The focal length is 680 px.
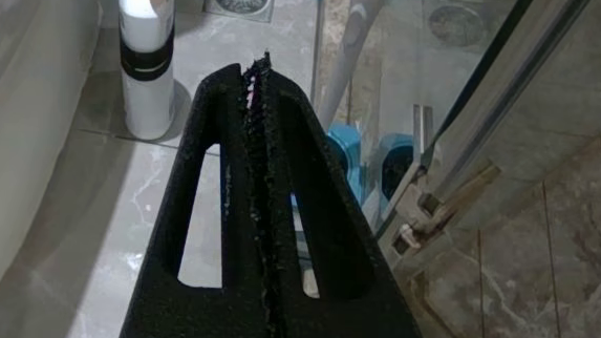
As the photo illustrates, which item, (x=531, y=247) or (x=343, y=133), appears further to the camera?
(x=531, y=247)

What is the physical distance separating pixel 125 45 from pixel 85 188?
187 millimetres

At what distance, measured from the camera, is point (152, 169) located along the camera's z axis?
2.557 feet

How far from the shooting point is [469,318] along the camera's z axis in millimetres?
740

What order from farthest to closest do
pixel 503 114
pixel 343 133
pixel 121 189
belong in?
pixel 121 189, pixel 343 133, pixel 503 114

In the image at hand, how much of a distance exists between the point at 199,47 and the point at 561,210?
1.548 ft

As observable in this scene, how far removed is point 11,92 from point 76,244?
0.632 ft

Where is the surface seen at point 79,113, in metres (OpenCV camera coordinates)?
(-0.269, -0.067, 0.788)

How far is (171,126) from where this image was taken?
0.799 m

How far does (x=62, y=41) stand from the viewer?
700mm

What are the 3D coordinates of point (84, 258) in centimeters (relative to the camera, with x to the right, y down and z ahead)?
(-23.5, 9.8, 71.5)

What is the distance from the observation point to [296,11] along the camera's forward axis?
3.060ft

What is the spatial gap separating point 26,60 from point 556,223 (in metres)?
0.604

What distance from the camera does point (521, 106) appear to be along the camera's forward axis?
362mm

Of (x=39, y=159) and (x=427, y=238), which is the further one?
(x=39, y=159)

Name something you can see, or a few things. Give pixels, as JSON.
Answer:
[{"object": "brush handle", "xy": [372, 6]}]

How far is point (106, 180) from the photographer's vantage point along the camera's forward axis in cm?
76.1

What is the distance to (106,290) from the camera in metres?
0.706
